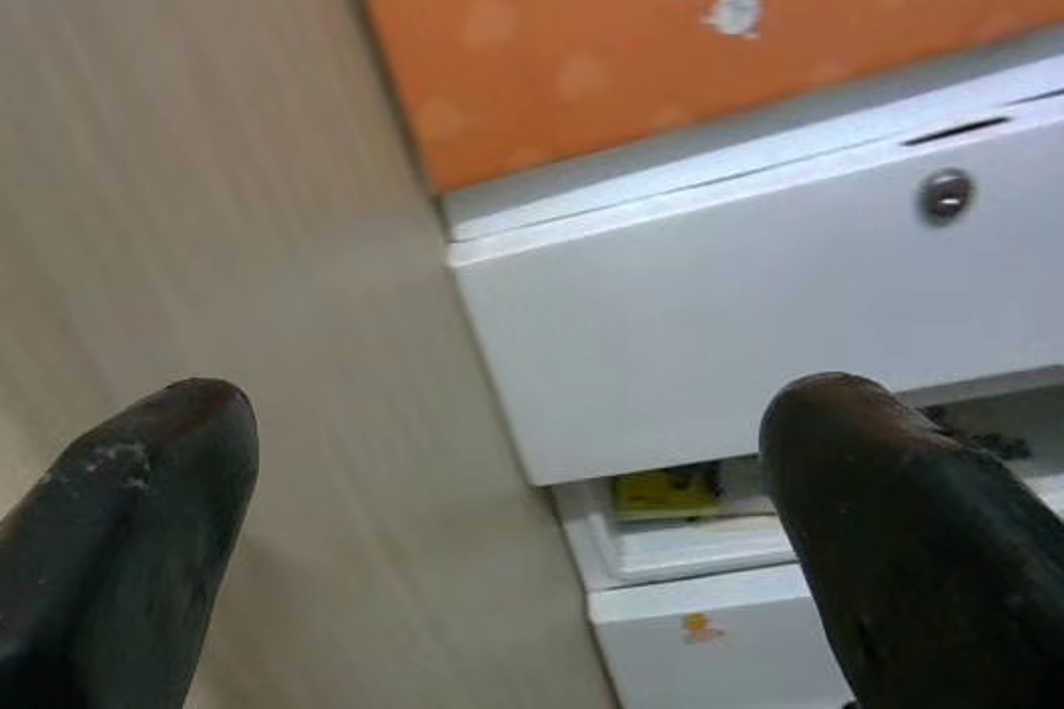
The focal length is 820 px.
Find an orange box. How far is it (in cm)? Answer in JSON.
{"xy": [557, 25], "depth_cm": 33.0}
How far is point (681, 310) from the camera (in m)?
0.38
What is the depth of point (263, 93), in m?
0.24
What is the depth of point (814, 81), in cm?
33.1
